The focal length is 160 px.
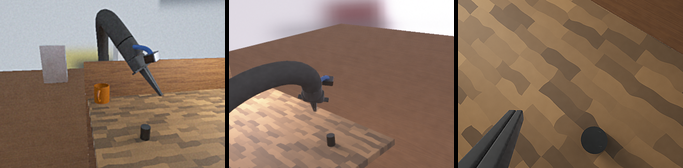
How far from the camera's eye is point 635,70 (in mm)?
261

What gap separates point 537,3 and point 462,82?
21.1 cm

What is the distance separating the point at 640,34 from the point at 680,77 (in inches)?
3.66

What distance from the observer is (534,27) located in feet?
1.042

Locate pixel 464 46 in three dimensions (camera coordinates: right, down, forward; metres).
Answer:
(-0.215, -0.076, 0.333)

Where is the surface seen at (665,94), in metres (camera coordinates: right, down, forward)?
(0.144, 0.017, 0.243)

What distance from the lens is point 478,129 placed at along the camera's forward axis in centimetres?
27.8

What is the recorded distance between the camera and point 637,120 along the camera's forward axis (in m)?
0.239

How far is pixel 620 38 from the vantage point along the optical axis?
0.281m

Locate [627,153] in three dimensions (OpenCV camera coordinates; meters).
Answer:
(0.082, 0.100, 0.229)

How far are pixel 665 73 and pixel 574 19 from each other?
182mm

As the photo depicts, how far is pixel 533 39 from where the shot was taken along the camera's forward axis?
1.017ft

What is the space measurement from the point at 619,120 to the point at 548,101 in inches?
4.59

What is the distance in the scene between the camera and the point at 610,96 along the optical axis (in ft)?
0.839

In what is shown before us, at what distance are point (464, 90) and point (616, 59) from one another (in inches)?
11.14

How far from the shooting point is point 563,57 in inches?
11.37

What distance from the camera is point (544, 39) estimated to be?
0.306 meters

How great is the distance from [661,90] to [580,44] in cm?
15.1
